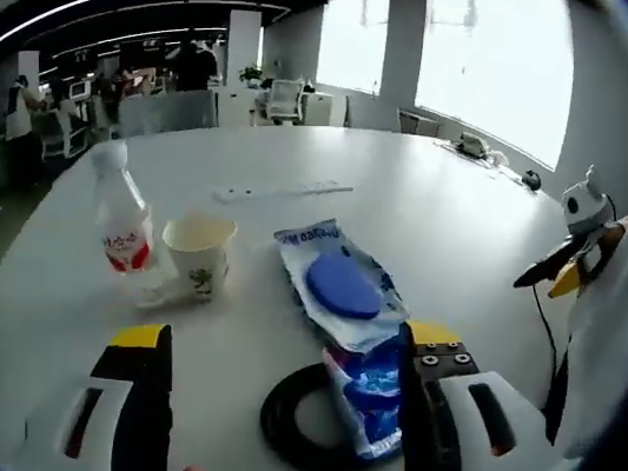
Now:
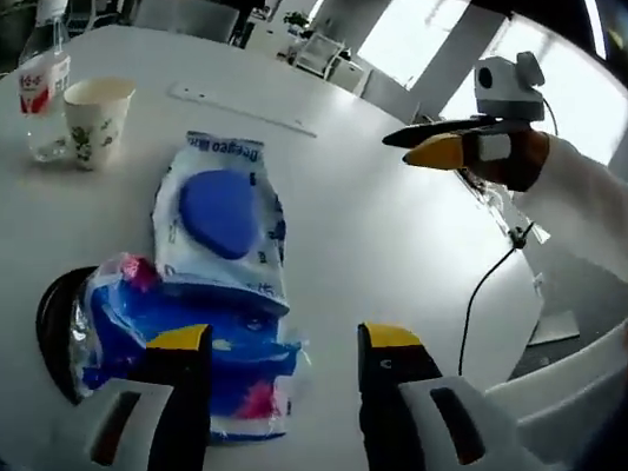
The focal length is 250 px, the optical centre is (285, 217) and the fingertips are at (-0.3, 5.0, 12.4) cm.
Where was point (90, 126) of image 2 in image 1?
[211, 265]
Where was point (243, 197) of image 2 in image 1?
[349, 269]
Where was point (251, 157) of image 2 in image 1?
[333, 234]
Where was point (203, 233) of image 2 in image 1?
[347, 310]
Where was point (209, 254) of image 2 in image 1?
[360, 322]
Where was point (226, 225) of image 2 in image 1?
[356, 295]
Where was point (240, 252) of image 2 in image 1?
[377, 310]
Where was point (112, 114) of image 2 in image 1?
[224, 249]
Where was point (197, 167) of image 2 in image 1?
[304, 261]
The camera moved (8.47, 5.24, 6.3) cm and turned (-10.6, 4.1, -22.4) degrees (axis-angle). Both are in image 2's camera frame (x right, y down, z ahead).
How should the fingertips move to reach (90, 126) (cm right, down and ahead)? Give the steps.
Match in image 1: (211, 265)
Lens distortion: too large to triangulate
Estimated depth ≈ 16.0 cm
Right of the camera ≈ -17.4 cm
Down from the camera ≈ -8.1 cm
From the fingertips = (right, down, depth) - fingertips = (-17.4, -8.1, 16.0) - (-0.3, 5.0, 12.4) = (-17.1, -13.1, 3.6) cm
Is that point where the fingertips would close? no
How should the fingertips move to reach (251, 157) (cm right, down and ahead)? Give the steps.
Match in image 1: (333, 234)
Lens distortion: small
With the camera's turn undone = (333, 234) rotated by (10.6, -4.1, 22.4) degrees = (314, 202)
Disparity in x = 314 - 251 = 63 px
Pixels from centre = 314 - 285 = 29 px
Depth = (focal length · move right - pixels from centre · move ahead) / disparity = (250 · 8.47 - 29 · 6.3) / 63 = (2117.5 - 182.7) / 63 = 1934.8 / 63 = 30.7 cm
Right of the camera ≈ -4.3 cm
Down from the camera ≈ -7.7 cm
From the fingertips = (right, down, depth) - fingertips = (-4.3, -7.7, 30.7) - (-0.3, 5.0, 12.4) = (-4.0, -12.7, 18.3) cm
Is that point where the fingertips would close? no
